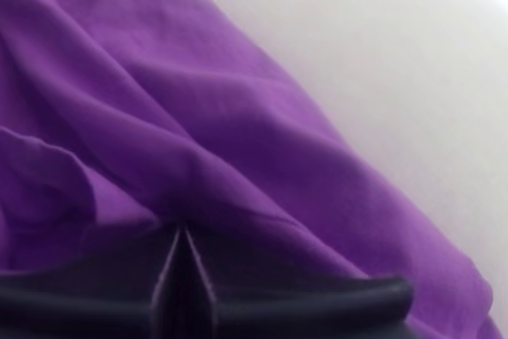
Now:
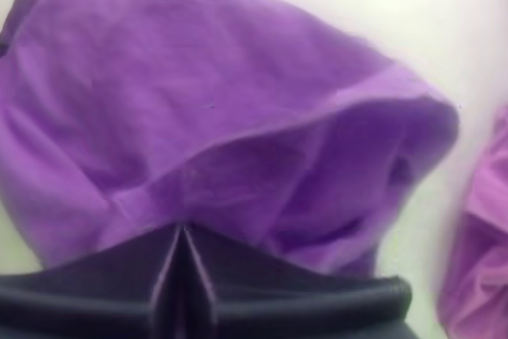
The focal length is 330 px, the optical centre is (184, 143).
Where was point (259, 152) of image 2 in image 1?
moved
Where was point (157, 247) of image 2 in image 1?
on the gripper
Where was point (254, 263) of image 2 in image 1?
on the gripper
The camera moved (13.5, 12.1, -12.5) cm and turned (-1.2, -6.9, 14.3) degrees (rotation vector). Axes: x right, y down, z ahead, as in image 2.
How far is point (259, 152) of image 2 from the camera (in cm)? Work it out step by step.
In image 1: it moved, so can't triangulate
Depth by eye ~ 10.9 cm
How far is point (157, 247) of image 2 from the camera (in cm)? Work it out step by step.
In image 1: it moves with the camera, so can't triangulate
Depth by eye ~ 7.8 cm
